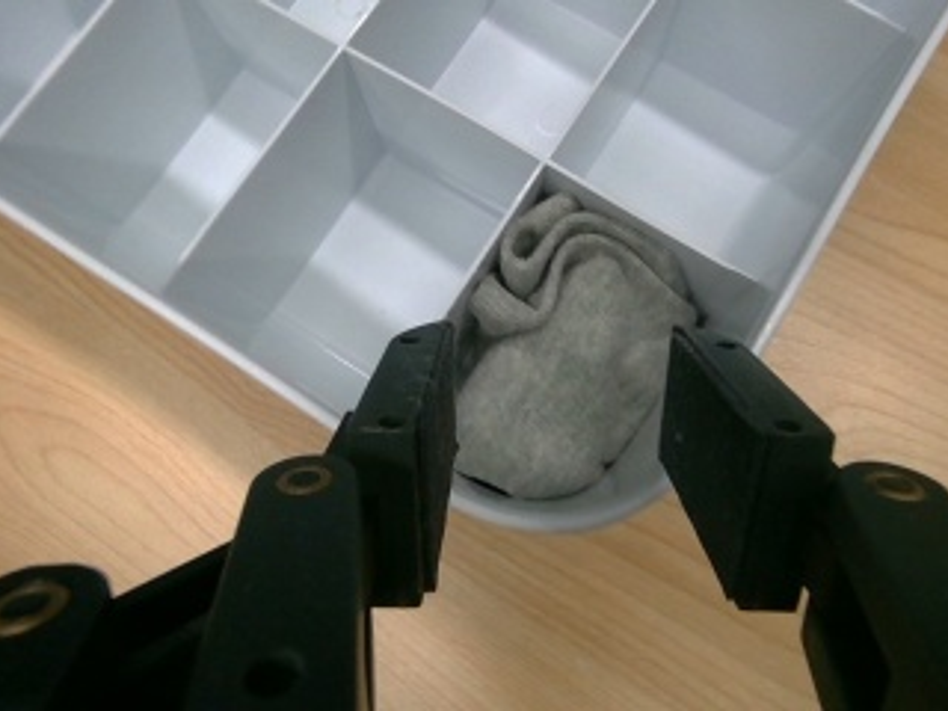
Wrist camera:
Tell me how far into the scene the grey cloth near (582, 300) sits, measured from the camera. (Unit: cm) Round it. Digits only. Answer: 17
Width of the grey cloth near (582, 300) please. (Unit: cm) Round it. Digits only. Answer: 6
